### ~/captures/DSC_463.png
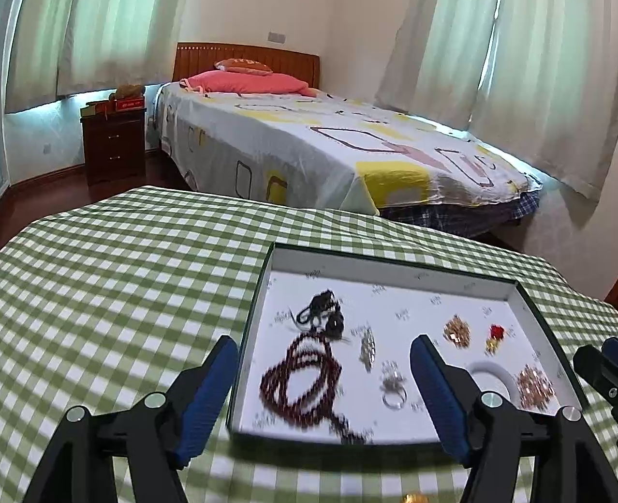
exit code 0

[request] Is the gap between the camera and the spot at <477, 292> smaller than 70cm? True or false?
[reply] true
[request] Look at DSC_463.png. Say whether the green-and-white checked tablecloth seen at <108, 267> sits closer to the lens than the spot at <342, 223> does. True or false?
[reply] true
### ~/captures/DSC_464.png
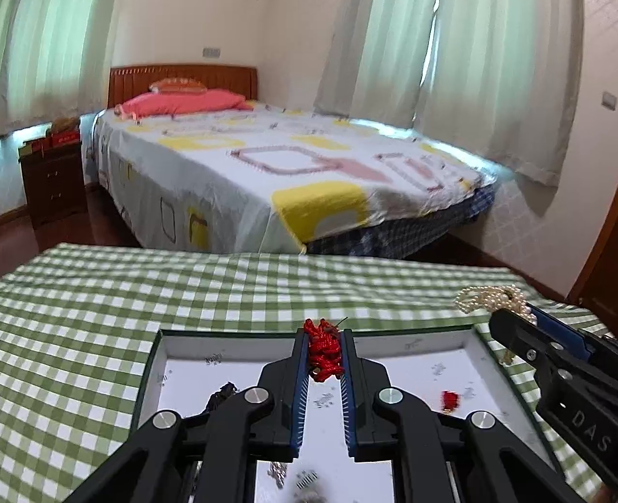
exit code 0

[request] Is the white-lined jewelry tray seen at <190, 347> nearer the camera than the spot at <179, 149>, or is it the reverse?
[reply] white-lined jewelry tray seen at <190, 347>
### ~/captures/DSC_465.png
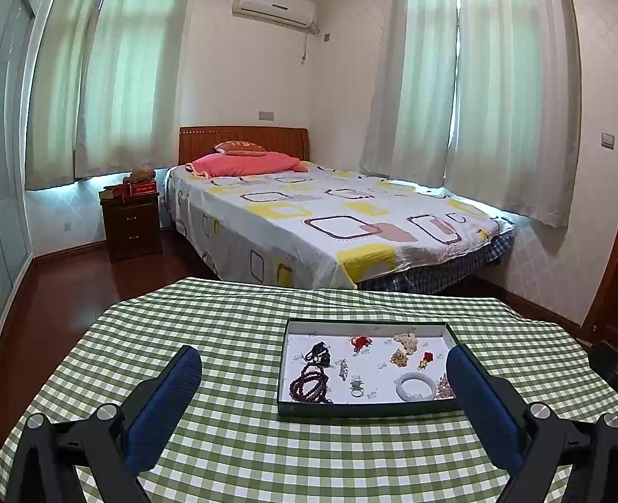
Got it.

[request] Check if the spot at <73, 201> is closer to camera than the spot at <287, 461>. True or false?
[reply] false
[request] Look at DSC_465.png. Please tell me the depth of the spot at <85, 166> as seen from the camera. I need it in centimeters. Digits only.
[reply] 173.2
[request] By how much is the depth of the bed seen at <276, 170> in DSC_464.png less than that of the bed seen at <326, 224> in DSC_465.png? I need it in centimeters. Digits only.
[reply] 45.8
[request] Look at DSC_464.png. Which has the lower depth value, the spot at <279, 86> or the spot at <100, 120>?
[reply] spot at <100, 120>
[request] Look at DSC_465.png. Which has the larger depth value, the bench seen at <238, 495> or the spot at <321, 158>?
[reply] spot at <321, 158>
